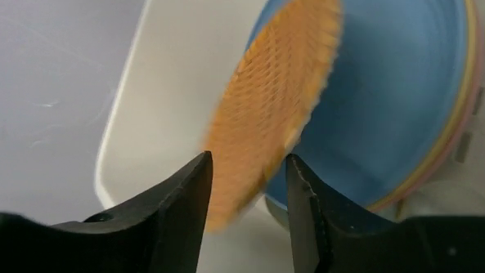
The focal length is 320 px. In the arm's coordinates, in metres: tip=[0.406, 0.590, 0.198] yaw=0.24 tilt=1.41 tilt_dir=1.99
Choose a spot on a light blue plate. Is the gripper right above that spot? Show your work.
Light blue plate: at (400, 46)
Where the gripper would land: (399, 204)
Offset right in the image ≈ 0.056 m
Offset up in the image ≈ 0.065 m
Image right, in the arm's axes = (cos(yaw), sin(yaw)) = (cos(0.24), sin(0.24)) = (0.971, 0.238)
Image up, in the arm's axes = (-sin(yaw), cos(yaw)) = (-0.238, 0.971)
Move = offset right × image right + offset up × image up = 0.056 × (0.971, 0.238) + 0.065 × (-0.238, 0.971) = (0.039, 0.076) m
Goal = tip + move = (0.406, 0.590) + (0.039, 0.076) = (0.445, 0.666) m
Length of the move = √(0.039² + 0.076²) = 0.085 m
Lined up (within 0.02 m)? 0.085 ≥ 0.02, so no
